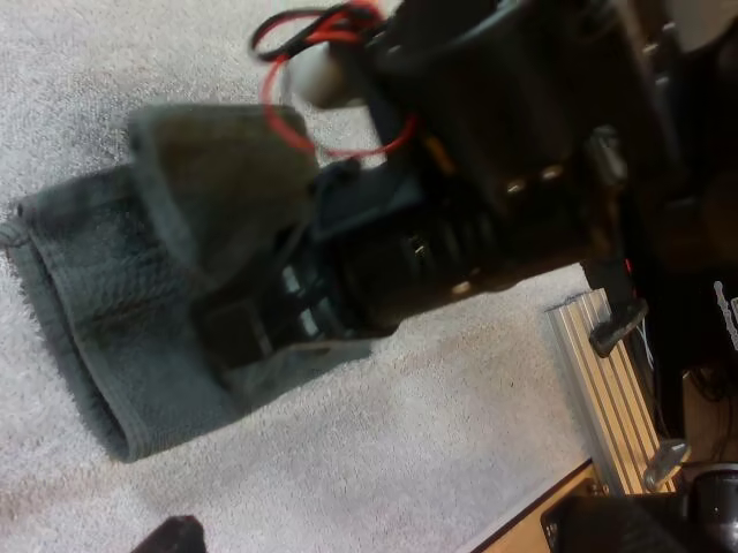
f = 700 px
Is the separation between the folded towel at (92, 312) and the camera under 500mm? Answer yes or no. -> Yes
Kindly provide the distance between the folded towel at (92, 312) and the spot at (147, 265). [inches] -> 1.4in
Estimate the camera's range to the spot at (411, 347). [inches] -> 18.2in
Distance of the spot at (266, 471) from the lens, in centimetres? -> 36.4cm
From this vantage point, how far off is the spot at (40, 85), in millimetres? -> 317mm
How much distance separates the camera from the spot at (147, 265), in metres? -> 0.336m
